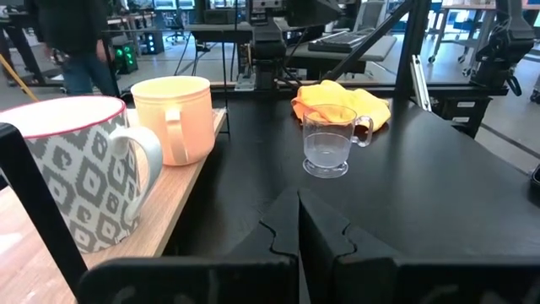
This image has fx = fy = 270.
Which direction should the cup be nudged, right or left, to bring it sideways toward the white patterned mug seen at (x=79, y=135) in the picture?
left
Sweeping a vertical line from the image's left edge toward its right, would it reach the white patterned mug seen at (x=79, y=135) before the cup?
yes
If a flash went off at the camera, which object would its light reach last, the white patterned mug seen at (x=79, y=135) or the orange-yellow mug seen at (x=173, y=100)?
the orange-yellow mug
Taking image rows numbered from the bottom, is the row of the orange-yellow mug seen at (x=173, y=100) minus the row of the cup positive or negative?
positive
